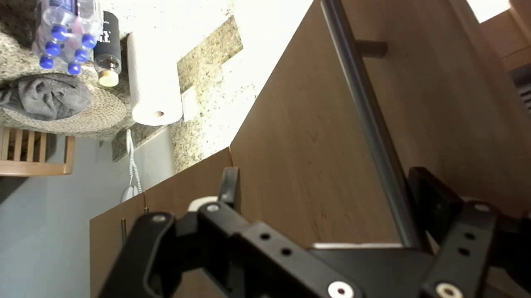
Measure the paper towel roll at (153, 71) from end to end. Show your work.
Physical size: about 32.4 cm
Endpoints: (149, 28), (158, 125)
Size in the image = sqrt((158 - 149)^2 + (125 - 28)^2) = 97 px
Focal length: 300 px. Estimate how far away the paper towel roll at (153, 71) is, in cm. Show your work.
Distance = focal length * physical size / size in the image = 300 * 32.4 / 97 = 100.2 cm
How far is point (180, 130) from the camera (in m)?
1.13
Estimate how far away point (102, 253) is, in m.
0.75
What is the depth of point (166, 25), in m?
1.03
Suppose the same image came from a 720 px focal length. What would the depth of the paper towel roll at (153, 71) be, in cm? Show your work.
Distance = focal length * physical size / size in the image = 720 * 32.4 / 97 = 240.5 cm
